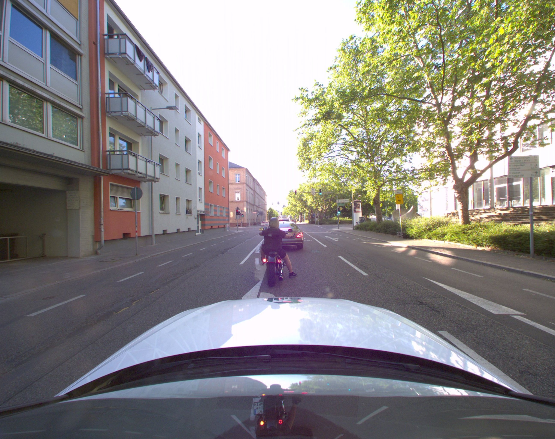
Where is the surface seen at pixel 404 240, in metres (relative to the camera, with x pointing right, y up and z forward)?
(8.00, -1.40, 13.46)

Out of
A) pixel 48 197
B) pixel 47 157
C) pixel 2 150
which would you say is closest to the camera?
pixel 2 150

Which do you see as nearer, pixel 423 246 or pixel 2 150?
pixel 2 150

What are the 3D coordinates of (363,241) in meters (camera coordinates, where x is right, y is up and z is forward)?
(5.59, -1.56, 14.10)

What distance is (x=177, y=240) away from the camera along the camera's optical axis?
16063 mm

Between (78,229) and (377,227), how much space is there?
68.3 ft

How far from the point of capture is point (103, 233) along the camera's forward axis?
9.74 metres

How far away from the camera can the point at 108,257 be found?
9076mm

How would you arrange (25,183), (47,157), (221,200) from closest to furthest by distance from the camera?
1. (47,157)
2. (25,183)
3. (221,200)

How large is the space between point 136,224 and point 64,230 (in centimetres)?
310

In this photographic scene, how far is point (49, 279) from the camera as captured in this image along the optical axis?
598cm

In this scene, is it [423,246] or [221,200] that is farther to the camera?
[221,200]

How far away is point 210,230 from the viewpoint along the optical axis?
2425 cm

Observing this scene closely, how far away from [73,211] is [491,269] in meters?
15.6

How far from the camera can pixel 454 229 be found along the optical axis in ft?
35.7

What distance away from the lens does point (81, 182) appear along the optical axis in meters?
8.95

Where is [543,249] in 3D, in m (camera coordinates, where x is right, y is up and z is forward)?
(8.98, -1.06, 7.11)

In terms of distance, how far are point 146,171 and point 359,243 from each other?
13.0 metres

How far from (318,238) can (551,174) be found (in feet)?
65.0

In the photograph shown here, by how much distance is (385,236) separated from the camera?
16.5 meters

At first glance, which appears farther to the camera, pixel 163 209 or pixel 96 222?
pixel 163 209

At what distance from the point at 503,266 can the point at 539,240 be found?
2.48 meters

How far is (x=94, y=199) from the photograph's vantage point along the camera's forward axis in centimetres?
950
